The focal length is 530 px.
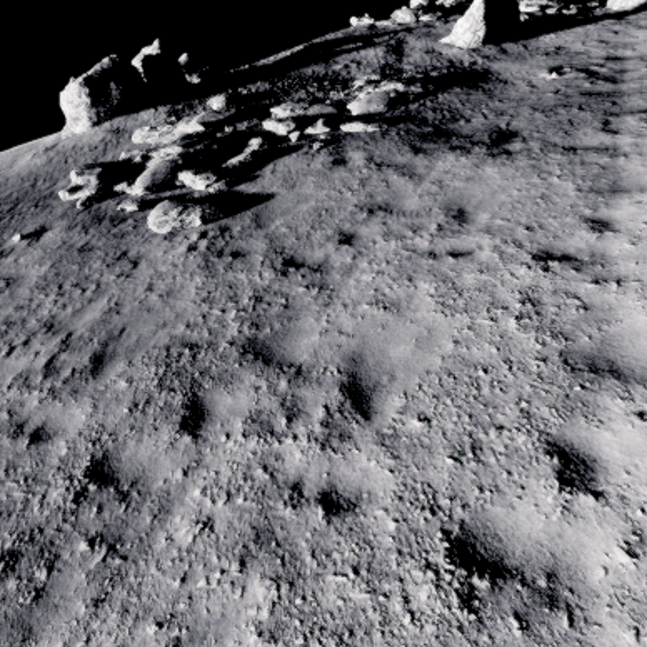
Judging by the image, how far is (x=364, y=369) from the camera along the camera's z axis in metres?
6.18

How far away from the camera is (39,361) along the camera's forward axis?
28.4 feet

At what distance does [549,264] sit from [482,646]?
178 inches

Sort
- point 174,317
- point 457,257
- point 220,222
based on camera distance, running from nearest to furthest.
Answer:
point 457,257
point 174,317
point 220,222

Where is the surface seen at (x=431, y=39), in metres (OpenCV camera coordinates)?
(4.78, -12.69, 22.00)

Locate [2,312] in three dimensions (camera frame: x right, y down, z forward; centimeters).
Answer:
(-568, -29, 1051)

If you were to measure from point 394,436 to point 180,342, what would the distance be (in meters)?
3.91

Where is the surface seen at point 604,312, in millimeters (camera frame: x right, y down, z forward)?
(3039, -122, 5437)

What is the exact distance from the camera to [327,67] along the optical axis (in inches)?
833

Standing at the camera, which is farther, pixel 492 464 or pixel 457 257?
pixel 457 257

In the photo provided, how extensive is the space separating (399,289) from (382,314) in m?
0.58

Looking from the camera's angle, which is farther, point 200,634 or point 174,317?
point 174,317

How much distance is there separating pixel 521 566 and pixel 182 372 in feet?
16.0

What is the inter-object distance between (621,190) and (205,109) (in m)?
16.0

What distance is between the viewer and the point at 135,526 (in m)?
5.52

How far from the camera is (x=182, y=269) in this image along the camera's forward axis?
995cm

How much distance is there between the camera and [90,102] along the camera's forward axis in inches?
795

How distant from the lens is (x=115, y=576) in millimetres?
5131

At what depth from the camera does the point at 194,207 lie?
38.3 ft

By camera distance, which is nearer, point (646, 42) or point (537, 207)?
point (537, 207)

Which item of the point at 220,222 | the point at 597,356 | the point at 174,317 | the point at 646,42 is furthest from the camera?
the point at 646,42

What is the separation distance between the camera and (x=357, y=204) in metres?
10.3

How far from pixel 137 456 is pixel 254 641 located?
274cm
